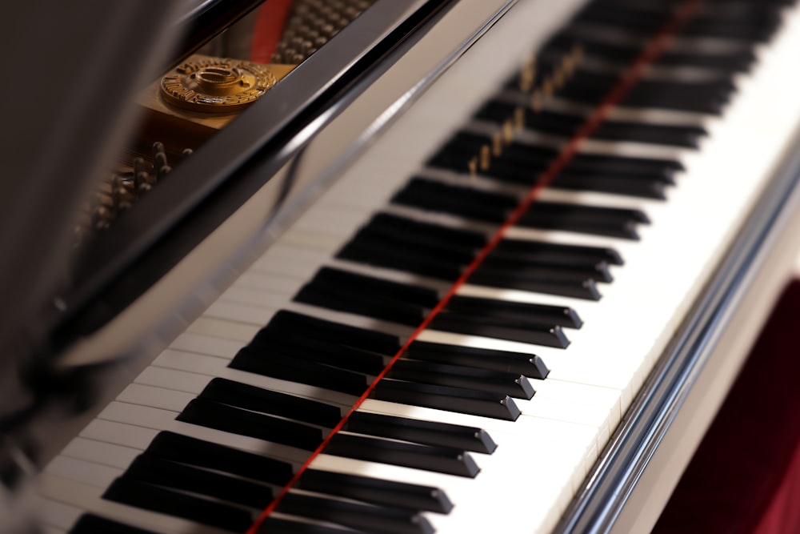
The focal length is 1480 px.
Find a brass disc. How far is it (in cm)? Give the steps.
Pixel: (216, 85)
Edge pixels: (161, 90), (277, 80)
Apparent size = sqrt((277 - 161)^2 + (90 - 80)^2) = 116 px
Physical size: about 9.2 cm
Distance from the camera = focal length * physical size / apparent size = 1480 * 9.2 / 116 = 117.4 cm
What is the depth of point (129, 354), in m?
0.928
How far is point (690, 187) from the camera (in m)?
1.525
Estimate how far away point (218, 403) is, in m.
1.108
